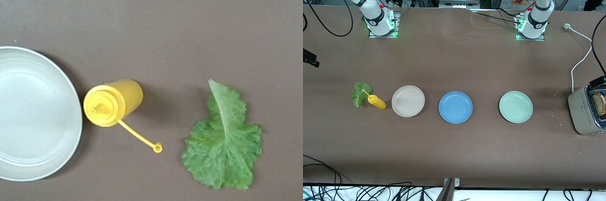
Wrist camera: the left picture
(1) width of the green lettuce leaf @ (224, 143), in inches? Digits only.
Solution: 4.2
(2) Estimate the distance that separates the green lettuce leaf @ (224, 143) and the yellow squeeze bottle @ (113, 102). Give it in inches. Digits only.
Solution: 7.8
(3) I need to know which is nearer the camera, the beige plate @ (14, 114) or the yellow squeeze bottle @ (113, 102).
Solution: yellow squeeze bottle
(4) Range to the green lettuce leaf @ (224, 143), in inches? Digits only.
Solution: 22.5
